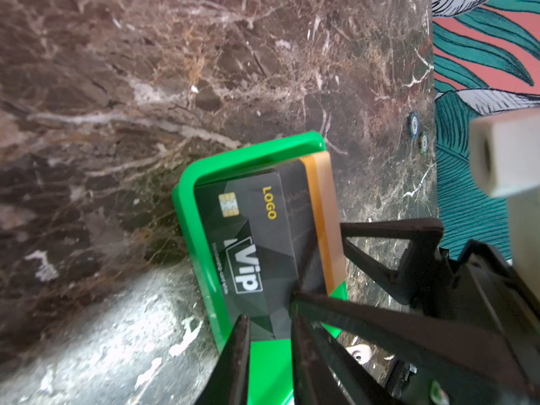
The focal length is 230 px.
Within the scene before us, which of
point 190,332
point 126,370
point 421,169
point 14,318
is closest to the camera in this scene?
point 14,318

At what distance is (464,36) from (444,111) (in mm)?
135

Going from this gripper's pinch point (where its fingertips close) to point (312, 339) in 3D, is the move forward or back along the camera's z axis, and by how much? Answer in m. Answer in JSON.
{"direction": "back", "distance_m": 0.017}

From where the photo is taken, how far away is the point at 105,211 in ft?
0.332

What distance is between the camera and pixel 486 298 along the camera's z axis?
0.101m

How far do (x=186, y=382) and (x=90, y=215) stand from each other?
0.101 meters

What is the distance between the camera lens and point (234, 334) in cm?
8.1

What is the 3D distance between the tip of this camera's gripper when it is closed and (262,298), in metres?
0.030

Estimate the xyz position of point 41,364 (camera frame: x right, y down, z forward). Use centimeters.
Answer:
(-9.0, 6.0, 9.1)

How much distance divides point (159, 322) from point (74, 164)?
8.1 cm

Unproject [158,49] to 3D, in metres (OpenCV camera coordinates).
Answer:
(-0.056, -0.072, 0.111)

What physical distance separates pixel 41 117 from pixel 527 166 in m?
0.187

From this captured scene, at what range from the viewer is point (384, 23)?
0.282 meters

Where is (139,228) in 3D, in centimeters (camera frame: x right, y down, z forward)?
(-6.4, 1.2, 11.1)

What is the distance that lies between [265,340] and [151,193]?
0.097 metres

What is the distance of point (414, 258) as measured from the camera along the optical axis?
168mm

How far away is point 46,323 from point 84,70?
9.7cm

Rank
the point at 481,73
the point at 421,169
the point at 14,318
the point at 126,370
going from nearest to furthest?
the point at 14,318 < the point at 126,370 < the point at 421,169 < the point at 481,73

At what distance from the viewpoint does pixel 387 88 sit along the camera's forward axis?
0.298 metres

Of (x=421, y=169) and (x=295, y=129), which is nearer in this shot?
(x=295, y=129)

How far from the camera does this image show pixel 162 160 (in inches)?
4.55

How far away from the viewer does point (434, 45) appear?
1.597ft

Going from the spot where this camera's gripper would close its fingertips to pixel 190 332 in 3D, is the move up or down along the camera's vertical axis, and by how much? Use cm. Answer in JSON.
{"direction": "down", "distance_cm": 2.1}

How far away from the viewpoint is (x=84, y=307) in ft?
0.324

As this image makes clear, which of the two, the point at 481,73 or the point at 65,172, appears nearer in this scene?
the point at 65,172

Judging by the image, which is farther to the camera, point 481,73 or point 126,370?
point 481,73

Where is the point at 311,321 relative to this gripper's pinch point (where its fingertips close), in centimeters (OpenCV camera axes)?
(2.2, 0.7, 1.8)
